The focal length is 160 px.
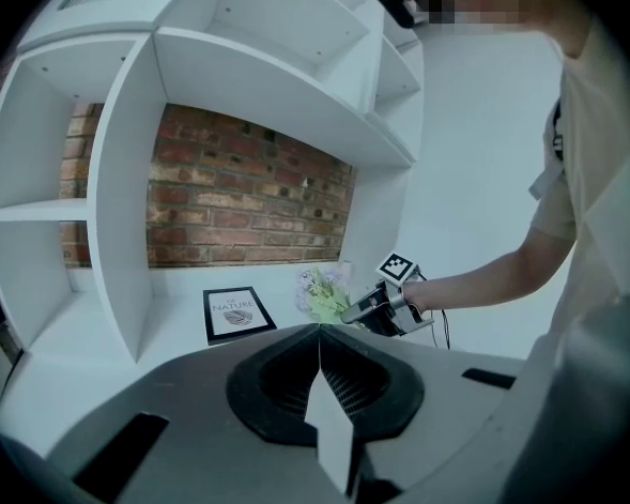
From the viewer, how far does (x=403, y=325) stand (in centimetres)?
26.1

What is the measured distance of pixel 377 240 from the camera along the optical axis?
58.3 centimetres

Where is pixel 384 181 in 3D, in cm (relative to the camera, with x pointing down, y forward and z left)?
(-26.3, 54.5, -26.0)

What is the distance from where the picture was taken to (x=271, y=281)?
1.770ft

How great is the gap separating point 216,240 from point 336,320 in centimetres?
42.1

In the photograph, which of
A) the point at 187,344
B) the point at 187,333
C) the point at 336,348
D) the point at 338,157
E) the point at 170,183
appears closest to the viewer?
the point at 336,348

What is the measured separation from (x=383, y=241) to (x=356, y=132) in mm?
372

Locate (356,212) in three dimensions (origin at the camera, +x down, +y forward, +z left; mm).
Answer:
(-166, 651, -175)

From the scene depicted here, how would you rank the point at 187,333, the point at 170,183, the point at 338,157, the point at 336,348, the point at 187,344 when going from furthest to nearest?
the point at 338,157
the point at 170,183
the point at 187,333
the point at 187,344
the point at 336,348

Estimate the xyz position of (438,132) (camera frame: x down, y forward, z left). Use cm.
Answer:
(-50.2, 48.2, -51.9)

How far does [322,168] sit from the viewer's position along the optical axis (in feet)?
1.97

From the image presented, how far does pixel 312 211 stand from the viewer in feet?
2.10

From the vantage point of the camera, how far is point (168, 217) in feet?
1.17

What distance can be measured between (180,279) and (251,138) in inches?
18.29

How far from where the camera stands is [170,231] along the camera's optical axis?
0.37 metres

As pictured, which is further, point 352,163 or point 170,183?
point 352,163

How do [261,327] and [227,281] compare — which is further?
[227,281]

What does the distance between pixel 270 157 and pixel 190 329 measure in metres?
0.53

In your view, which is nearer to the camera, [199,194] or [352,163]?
[199,194]

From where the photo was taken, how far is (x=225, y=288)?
449 millimetres

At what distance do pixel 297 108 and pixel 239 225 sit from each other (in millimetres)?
372

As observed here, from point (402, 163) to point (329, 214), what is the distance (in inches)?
14.01

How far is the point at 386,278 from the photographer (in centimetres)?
30.5
